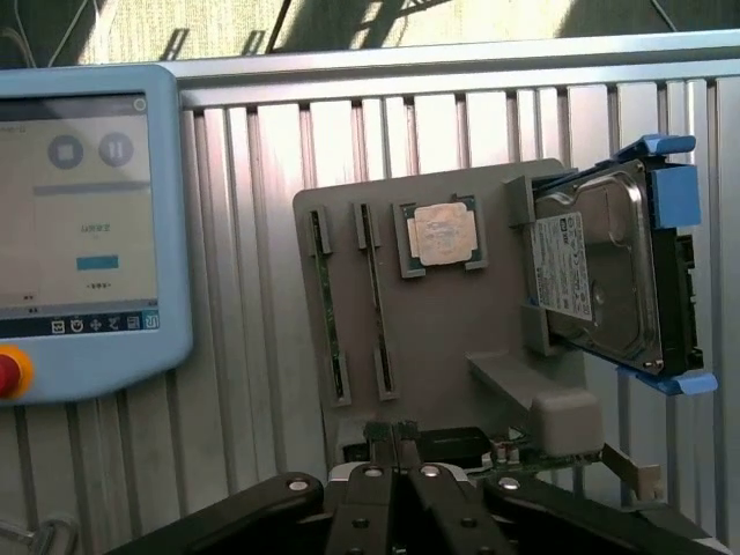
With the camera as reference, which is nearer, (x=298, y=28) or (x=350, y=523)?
(x=350, y=523)

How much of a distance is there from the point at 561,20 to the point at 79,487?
1404 millimetres

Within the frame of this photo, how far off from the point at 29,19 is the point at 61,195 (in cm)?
122.1

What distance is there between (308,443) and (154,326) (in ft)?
0.479

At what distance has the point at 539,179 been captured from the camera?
310 millimetres

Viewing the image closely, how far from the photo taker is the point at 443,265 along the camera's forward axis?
347 millimetres

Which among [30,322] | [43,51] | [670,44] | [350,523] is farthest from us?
[43,51]

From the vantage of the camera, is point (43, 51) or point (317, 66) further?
point (43, 51)

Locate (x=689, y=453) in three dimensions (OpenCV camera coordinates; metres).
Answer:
(0.265, 0.141, 0.372)

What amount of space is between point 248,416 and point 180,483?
0.076 meters

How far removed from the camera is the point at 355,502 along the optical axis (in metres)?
0.090

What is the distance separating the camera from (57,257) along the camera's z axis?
31.2cm

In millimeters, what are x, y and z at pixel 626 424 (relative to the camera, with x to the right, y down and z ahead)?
(210, 116, 369)

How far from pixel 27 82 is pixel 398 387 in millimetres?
333

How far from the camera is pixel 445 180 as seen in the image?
34.6 centimetres

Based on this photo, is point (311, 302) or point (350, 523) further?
point (311, 302)

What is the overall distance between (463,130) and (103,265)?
28.1cm

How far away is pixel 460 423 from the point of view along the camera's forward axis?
0.354 m

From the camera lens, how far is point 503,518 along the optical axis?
9.4cm

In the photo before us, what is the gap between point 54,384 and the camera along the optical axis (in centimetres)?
30.6

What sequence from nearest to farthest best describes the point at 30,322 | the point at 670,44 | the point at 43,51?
the point at 30,322 < the point at 670,44 < the point at 43,51

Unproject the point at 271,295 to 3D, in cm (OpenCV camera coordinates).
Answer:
(-7.5, 1.0, 35.1)

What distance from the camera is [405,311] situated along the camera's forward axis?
0.348 meters
